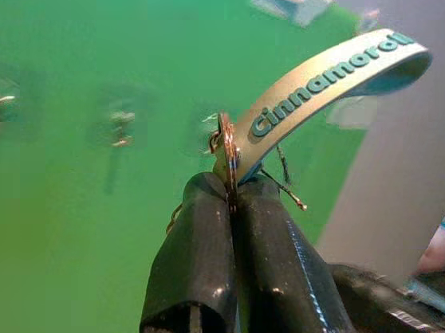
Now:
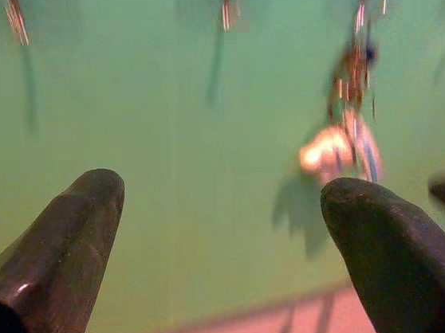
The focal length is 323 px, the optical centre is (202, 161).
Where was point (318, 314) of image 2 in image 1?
out of view
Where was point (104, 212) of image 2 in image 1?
on the gripper
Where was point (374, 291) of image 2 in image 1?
on the gripper
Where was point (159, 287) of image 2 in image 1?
out of view
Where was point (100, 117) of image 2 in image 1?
out of view
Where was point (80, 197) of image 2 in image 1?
on the gripper
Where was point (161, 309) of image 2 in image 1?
out of view
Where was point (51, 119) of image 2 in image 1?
out of view
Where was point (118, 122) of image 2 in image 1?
out of view
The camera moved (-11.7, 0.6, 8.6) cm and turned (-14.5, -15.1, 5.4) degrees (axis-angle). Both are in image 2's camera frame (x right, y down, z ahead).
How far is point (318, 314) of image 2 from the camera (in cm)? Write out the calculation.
Match in image 1: out of view, so can't triangulate
Depth: about 46.1 cm
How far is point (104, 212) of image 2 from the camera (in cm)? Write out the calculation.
Match in image 1: it moves with the camera, so can't triangulate
Depth: about 8.0 cm
